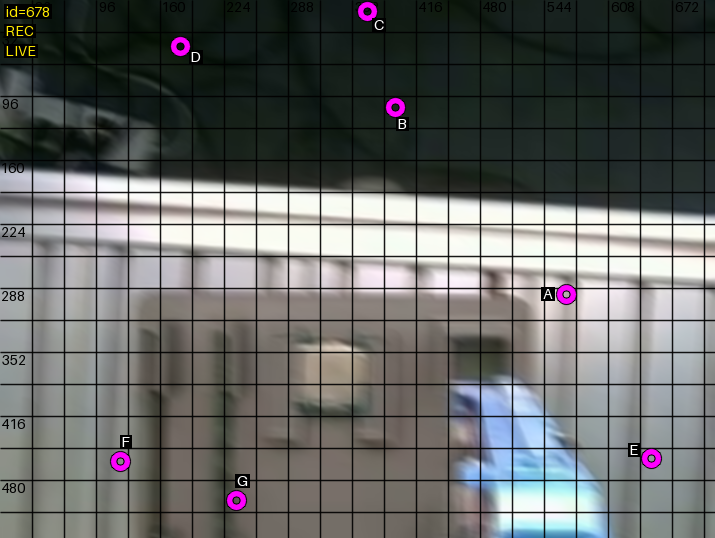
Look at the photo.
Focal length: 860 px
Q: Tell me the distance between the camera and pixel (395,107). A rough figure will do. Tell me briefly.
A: The scene depth at pixel (395,107) is 50 inches.
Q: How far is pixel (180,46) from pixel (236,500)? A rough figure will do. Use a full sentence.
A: A straight line from pixel (180,46) to pixel (236,500) would be 39 inches long.
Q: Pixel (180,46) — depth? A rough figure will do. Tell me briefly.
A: The image puts pixel (180,46) at a depth of 52 inches.
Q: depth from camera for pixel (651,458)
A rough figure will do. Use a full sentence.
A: In this image, the depth of pixel (651,458) is roughly 17 inches.
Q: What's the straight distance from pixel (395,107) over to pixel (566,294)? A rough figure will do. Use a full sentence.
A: The real-world distance between pixel (395,107) and pixel (566,294) is approximately 34 inches.
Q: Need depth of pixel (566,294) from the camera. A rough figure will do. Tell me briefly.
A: Pixel (566,294) lies at roughly 18 inches from the camera.
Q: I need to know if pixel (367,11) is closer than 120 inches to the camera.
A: Yes
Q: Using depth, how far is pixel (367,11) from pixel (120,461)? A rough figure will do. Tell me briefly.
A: The distance from pixel (367,11) to pixel (120,461) is 38 inches.
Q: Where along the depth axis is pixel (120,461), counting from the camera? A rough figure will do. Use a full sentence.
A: From where the picture was taken, pixel (120,461) is about 19 inches away.
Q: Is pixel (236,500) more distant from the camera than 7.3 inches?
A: Yes
